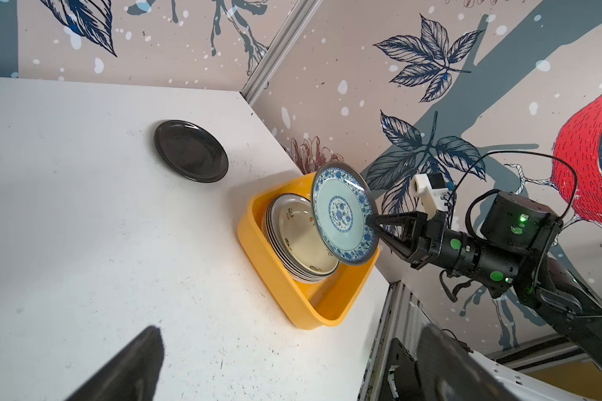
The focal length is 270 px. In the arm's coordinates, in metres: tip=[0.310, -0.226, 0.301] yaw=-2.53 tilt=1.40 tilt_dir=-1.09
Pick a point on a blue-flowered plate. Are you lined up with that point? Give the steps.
Blue-flowered plate: at (342, 198)
Going straight down, the gripper lands: below the image
Gap right in the image ≈ 0.182 m
Gap up in the image ≈ 0.278 m
Image right, in the arm's axes = (cos(yaw), sin(yaw)) = (cos(-2.53), sin(-2.53)) = (-0.819, -0.574)
Image up, in the arm's axes = (-sin(yaw), cos(yaw)) = (0.574, -0.819)
Move = gap right × image right + gap up × image up = 0.182 × (-0.819, -0.574) + 0.278 × (0.574, -0.819) = (0.011, -0.332) m
New position = tip + move = (0.310, -0.226) + (0.011, -0.332) = (0.321, -0.558) m
Distance to move = √(0.011² + (-0.332)²) = 0.332 m
Lined up (within 0.02 m)? 0.332 ≥ 0.02, so no
